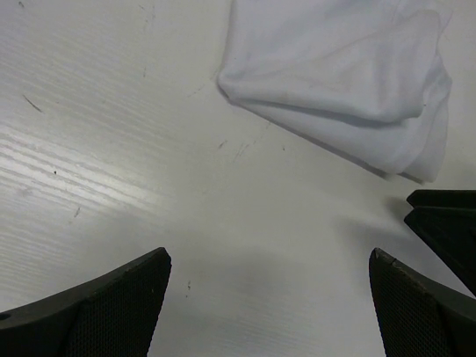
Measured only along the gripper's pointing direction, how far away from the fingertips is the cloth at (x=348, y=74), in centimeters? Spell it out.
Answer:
sixteen centimetres
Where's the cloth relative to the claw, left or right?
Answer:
right
